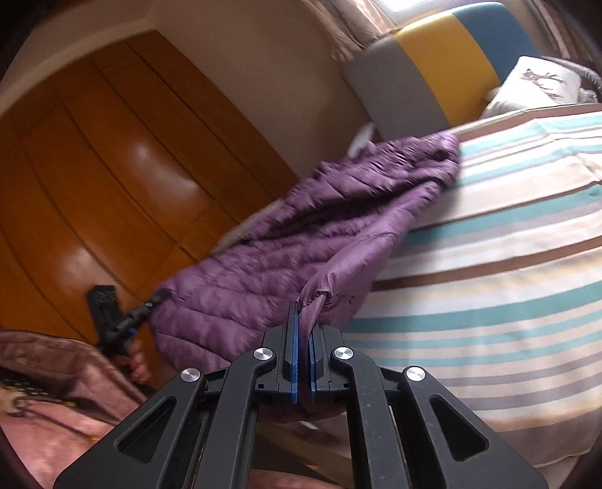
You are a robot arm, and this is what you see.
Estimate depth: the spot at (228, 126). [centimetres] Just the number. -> 154.1
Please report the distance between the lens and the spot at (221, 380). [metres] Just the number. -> 0.069
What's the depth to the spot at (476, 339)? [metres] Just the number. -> 0.141
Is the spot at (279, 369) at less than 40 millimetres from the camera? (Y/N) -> N
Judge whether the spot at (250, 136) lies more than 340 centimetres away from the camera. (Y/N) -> N
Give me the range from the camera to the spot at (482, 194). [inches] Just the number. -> 9.1
